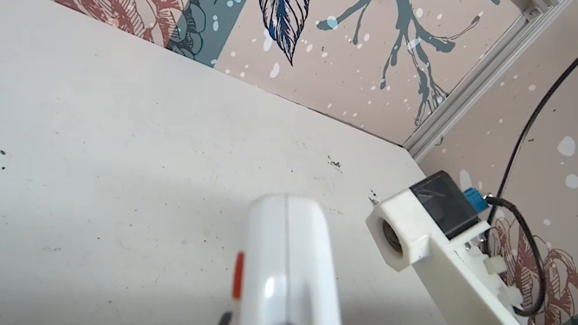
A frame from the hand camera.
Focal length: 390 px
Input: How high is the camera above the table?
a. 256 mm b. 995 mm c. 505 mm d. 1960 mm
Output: a
